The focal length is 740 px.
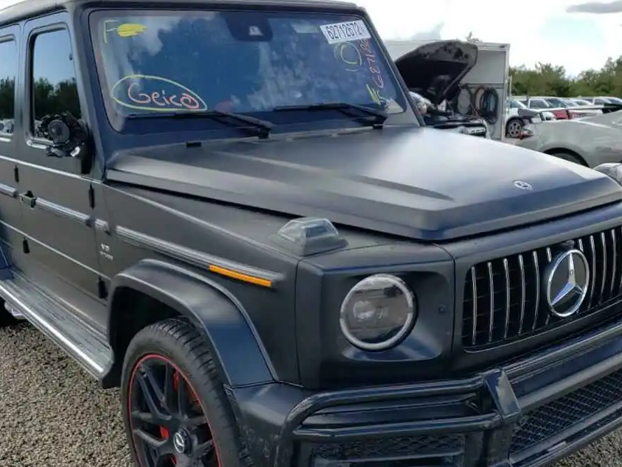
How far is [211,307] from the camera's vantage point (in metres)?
2.29

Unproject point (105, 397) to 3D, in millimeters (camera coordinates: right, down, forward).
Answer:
(-1103, 878, 3952)

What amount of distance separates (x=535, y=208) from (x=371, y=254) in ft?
2.23

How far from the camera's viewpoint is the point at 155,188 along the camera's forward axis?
9.08 ft

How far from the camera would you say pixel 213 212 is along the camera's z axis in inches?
99.4

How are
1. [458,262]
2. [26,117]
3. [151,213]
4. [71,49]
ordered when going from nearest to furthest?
[458,262]
[151,213]
[71,49]
[26,117]

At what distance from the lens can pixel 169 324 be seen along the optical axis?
252 cm

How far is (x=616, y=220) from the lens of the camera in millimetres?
2631

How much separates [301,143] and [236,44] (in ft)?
1.91

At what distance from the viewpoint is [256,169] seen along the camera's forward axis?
2732mm

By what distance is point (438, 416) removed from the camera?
2057 mm

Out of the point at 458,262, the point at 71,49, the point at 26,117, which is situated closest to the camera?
the point at 458,262

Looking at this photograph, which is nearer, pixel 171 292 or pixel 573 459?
pixel 171 292

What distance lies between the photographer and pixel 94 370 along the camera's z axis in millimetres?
3049

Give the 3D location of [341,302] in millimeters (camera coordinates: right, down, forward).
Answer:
(86, 193, 2073)

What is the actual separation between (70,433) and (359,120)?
2.06m

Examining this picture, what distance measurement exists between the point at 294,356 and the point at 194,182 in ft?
2.83

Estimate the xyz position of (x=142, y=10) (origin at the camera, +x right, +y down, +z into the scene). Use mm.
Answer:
(-728, -963, 3250)

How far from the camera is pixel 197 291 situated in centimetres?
239

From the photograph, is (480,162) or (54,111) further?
(54,111)

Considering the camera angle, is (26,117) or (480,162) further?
(26,117)

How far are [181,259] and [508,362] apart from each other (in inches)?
44.4

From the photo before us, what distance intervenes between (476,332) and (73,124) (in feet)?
6.07
